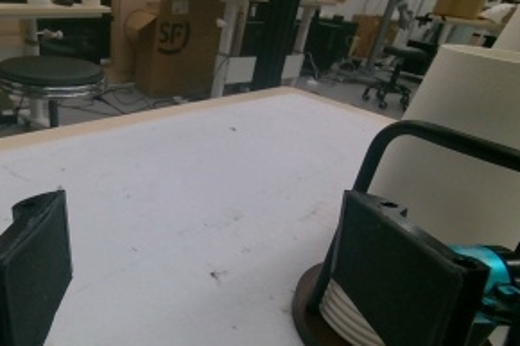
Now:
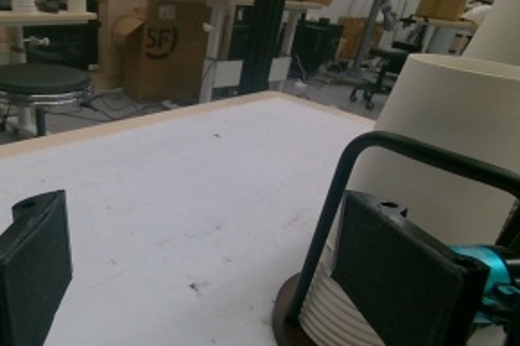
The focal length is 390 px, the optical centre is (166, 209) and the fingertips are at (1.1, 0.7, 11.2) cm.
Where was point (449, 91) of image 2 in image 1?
[484, 80]
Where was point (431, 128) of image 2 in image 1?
[462, 117]
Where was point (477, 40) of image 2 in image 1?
[507, 34]
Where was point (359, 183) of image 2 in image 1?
[386, 173]
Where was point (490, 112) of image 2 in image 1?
out of view
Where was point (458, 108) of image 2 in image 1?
[492, 97]
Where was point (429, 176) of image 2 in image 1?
[459, 165]
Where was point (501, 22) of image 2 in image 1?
out of view
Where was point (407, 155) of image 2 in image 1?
[438, 143]
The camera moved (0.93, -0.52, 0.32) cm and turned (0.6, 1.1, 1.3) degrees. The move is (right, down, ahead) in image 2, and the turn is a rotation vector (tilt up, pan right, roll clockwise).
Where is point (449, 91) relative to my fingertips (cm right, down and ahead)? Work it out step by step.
Match in image 1: (484, 80)
Lens distortion: small
With the camera's turn undone = (484, 80) rotated by (-0.6, -1.1, -1.3) degrees = (468, 79)
Shift in x = 468 - 449 = 19 px
Pixels from centre = 468 - 166 = 302 px
Depth = (focal length * move right - pixels from centre * move ahead) / shift = (390 * 0.93 - 302 * 0.32) / 19 = (362.7 - 96.64) / 19 = 266.06 / 19 = 14.0 cm
Right of the camera ~ 10.3 cm
Down from the camera ~ -4.3 cm
Offset = (right, down, depth) - fingertips = (10.3, -4.3, 14.0) - (1.1, 0.7, 11.2) = (9.2, -5.0, 2.8) cm
Between the fingers? no
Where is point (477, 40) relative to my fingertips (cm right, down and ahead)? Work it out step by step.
Match in image 1: (507, 34)
Lens distortion: small
With the camera's turn undone = (507, 34) rotated by (-0.6, -1.1, -1.3) degrees = (489, 34)
Shift in x = 489 - 477 = 12 px
Pixels from centre = 489 - 166 = 323 px
Depth = (focal length * move right - pixels from centre * move ahead) / shift = (390 * 0.93 - 323 * 0.32) / 12 = (362.7 - 103.36) / 12 = 259.34 / 12 = 21.6 cm
Right of the camera ~ 17.4 cm
Down from the camera ~ -9.5 cm
Offset = (right, down, depth) - fingertips = (17.4, -9.5, 21.6) - (1.1, 0.7, 11.2) = (16.3, -10.2, 10.4) cm
Between the fingers? no
